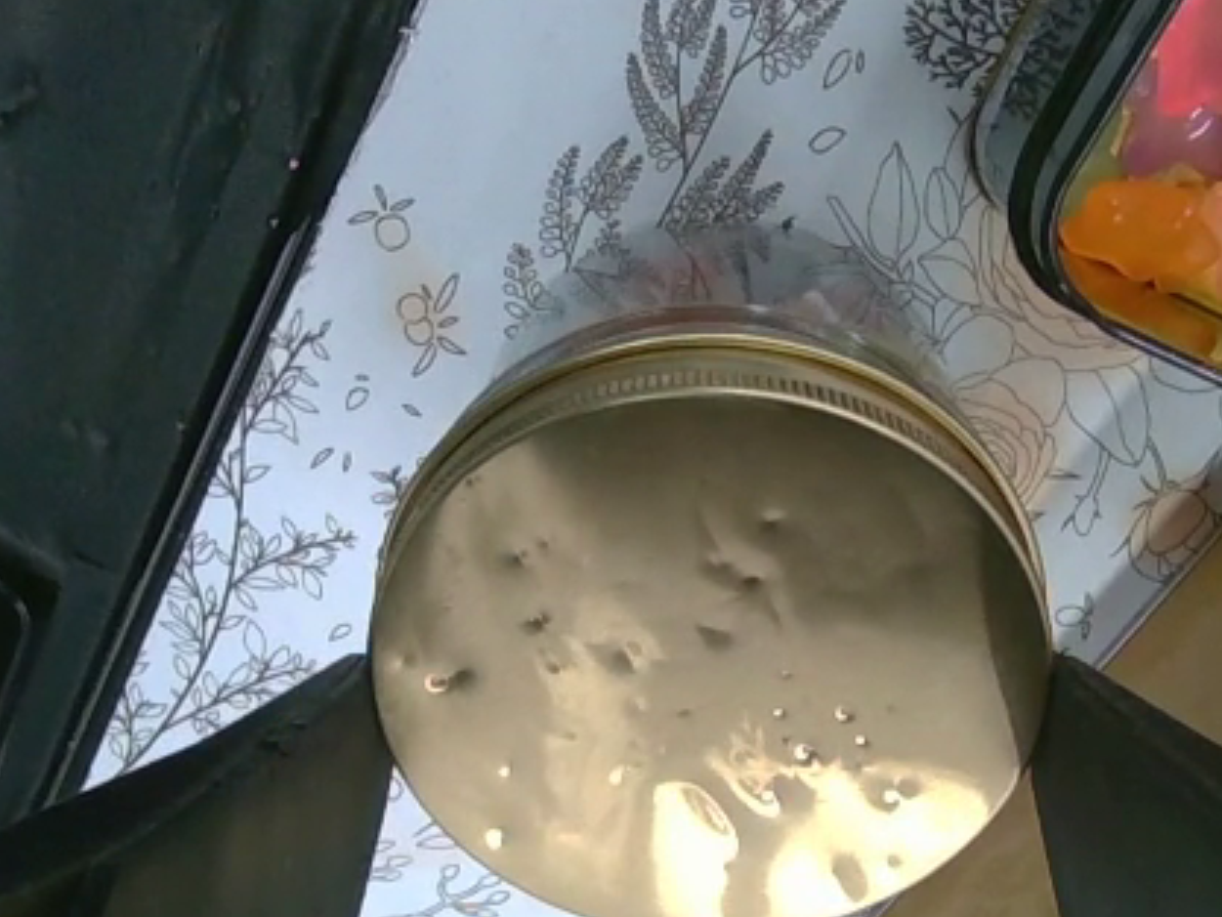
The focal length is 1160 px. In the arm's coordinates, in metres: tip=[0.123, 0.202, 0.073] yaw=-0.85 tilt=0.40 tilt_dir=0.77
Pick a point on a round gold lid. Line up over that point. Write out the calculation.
Round gold lid: pixel (713, 631)
Where the gripper would land: (714, 682)
Gap right in the image ≈ 0.000 m
Gap up in the image ≈ 0.016 m
Image right, in the arm's axes = (cos(yaw), sin(yaw)) = (cos(-0.85), sin(-0.85)) = (0.660, -0.751)
Image up, in the arm's axes = (-sin(yaw), cos(yaw)) = (0.751, 0.660)
Move = gap right × image right + gap up × image up = 0.000 × (0.660, -0.751) + 0.016 × (0.751, 0.660) = (0.012, 0.011) m
Goal = tip + move = (0.123, 0.202) + (0.012, 0.011) = (0.135, 0.213) m
Distance to move = √(0.012² + 0.011²) = 0.016 m
Lined up to begin with (within 0.02 m)? 0.016 < 0.02, so yes
